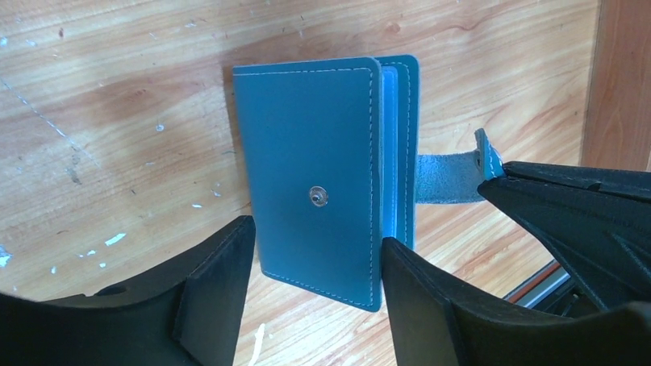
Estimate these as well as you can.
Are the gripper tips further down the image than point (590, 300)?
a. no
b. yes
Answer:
a
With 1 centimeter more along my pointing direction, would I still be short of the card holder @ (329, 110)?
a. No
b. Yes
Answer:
b
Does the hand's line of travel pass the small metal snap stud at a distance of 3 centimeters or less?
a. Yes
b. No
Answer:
a
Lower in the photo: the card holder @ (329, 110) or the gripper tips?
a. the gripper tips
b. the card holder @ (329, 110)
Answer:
a
